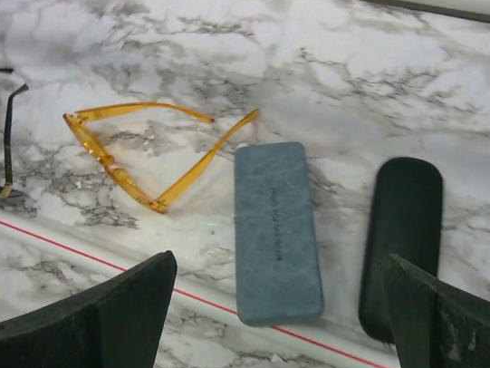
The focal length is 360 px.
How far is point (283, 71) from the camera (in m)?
0.390
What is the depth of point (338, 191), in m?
0.346
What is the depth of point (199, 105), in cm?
39.3
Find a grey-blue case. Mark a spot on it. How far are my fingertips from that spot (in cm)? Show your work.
Where the fingertips would meet: at (276, 262), depth ~ 14.9 cm
Grey-blue case: at (280, 292), depth ~ 27.1 cm
Forward = object depth - fingertip depth = 27.1 - 14.9 = 12.2 cm
Right of the fingertips ~ -0.2 cm
Down from the fingertips ~ 3.9 cm
Total distance = sqrt(forward**2 + right**2 + down**2) = sqrt(12.2**2 + (-0.2)**2 + 3.9**2) = 12.8 cm
